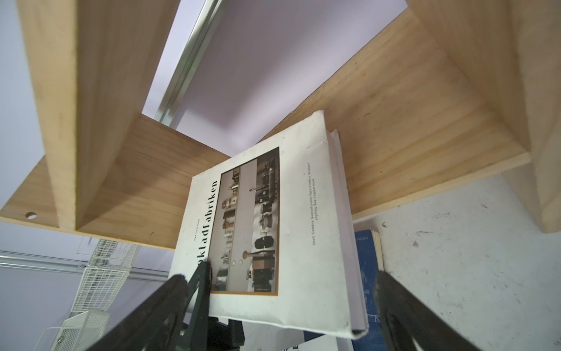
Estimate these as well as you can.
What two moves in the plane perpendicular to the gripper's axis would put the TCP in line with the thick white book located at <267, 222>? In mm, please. Left: 7 mm; down: 49 mm.
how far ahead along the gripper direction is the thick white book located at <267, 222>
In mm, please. Approximately 97 mm.
